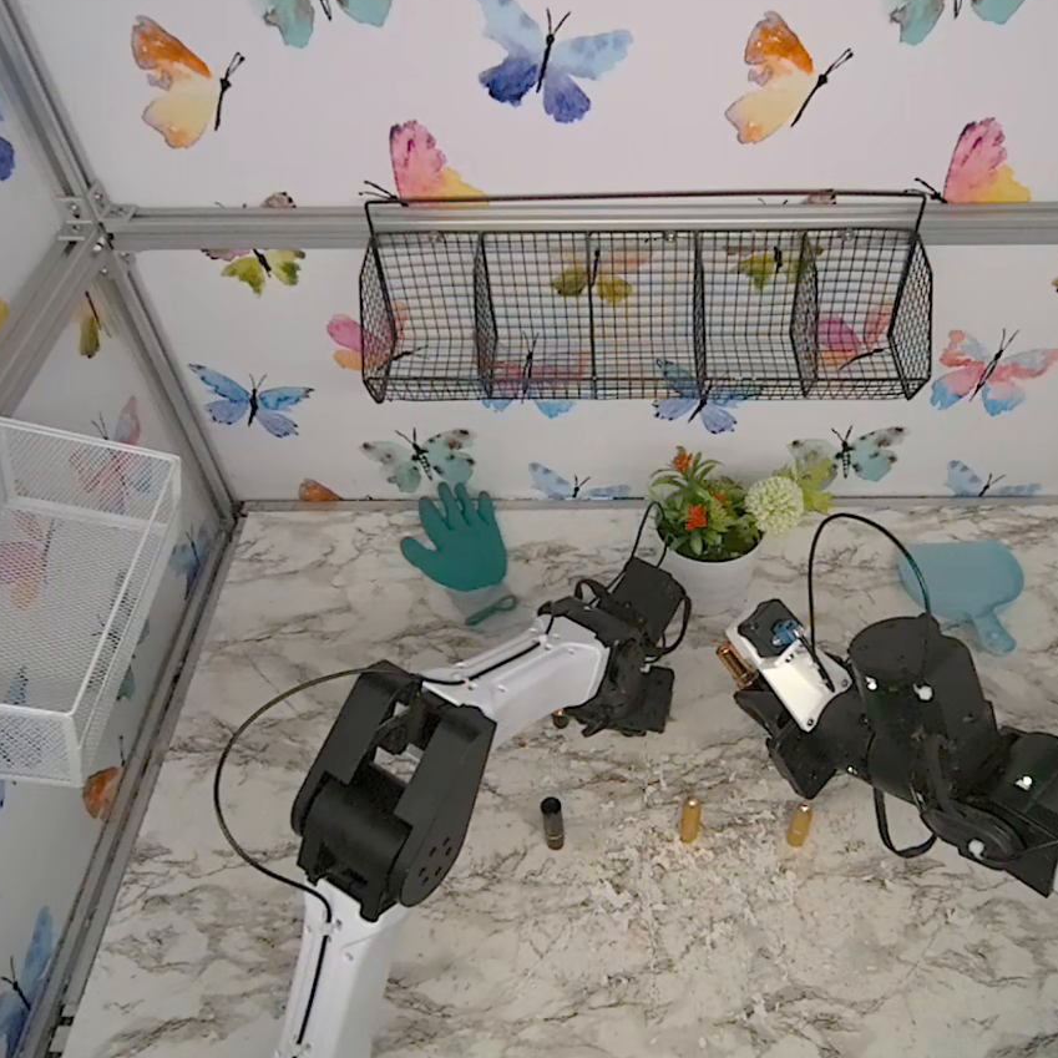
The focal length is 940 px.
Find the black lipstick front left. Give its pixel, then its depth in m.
(555, 829), 0.913 m
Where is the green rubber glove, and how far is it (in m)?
(466, 558), 1.184 m
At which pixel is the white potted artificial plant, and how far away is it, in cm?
(689, 496), 100.7 cm
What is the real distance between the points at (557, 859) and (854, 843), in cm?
29.6
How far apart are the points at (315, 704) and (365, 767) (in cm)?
47.9
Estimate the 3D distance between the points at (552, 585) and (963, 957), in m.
0.60
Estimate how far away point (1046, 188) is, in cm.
95.1
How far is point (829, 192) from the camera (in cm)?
95.8
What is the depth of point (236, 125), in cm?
89.7
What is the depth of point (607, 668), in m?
0.75
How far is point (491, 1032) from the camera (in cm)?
83.0
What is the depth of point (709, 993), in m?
0.85
